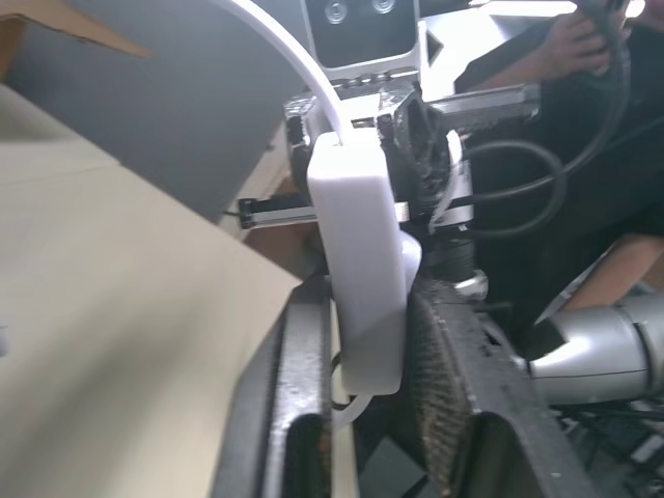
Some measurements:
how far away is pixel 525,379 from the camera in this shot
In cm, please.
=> 6.3
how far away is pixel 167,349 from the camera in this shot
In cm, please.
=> 35.5
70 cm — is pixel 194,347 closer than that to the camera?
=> yes
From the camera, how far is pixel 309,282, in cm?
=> 8.2
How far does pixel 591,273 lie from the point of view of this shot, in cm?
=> 81.7
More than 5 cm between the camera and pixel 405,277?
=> yes
